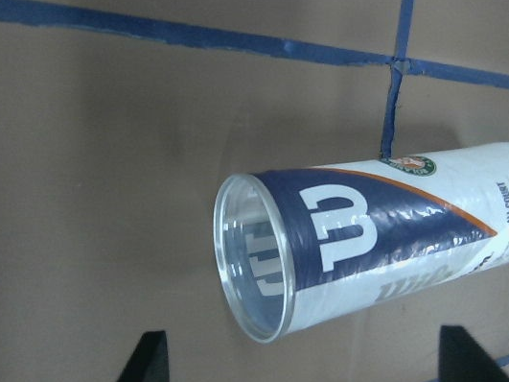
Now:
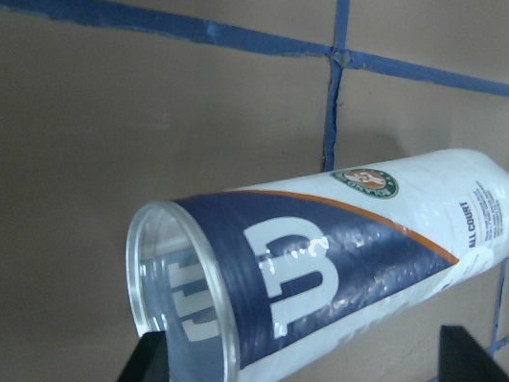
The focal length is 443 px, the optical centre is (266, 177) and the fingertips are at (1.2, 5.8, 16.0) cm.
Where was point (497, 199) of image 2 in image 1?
out of view
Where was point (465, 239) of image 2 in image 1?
[503, 214]
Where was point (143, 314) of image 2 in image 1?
[224, 260]
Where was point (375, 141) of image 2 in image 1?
[432, 138]
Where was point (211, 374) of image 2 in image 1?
[275, 313]
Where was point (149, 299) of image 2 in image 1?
[230, 252]
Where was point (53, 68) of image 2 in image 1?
[168, 80]
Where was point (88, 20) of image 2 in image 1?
[194, 43]
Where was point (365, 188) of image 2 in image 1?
[405, 168]
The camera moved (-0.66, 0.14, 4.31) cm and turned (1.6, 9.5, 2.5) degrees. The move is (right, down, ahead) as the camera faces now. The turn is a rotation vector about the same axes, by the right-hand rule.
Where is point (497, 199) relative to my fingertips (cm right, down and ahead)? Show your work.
In image 1: out of view, so can't triangulate
Estimated depth ≈ 22.2 cm
Right of the camera = (x − centre x) × depth / focal length = (497 − 266) × 22.2 / 443 = 11.6 cm
Down from the camera = (y − centre y) × depth / focal length = (199 − 177) × 22.2 / 443 = 1.1 cm
Offset = (right, down, depth) − fingertips = (11.6, 1.1, 22.2) − (1.2, 5.8, 16.0) = (10.4, -4.7, 6.2) cm
Would the fingertips close on that exact spot? no
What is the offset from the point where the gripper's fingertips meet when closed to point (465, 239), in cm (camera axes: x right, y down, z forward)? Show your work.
In image 1: (503, 214)
Lens distortion: small
Without the rotation = (503, 214) rotated by (-1.6, -9.5, -2.5) degrees = (417, 215)
Disparity in x = 417 − 465 = -48 px
Pixels from centre = 417 − 266 = 151 px
Depth = (focal length × move right − pixels from centre × move ahead) / disparity = (443 × (-0.66) − 151 × 4.31) / (-48) = (-292.38 − 650.81) / (-48) = -943.19 / (-48) = 19.6 cm
Right of the camera = (x − centre x) × depth / focal length = (465 − 266) × 19.6 / 443 = 8.8 cm
Down from the camera = (y − centre y) × depth / focal length = (239 − 177) × 19.6 / 443 = 2.7 cm
Offset = (right, down, depth) − fingertips = (8.8, 2.7, 19.6) − (1.2, 5.8, 16.0) = (7.6, -3.1, 3.6) cm
Would the fingertips close on that exact spot? no
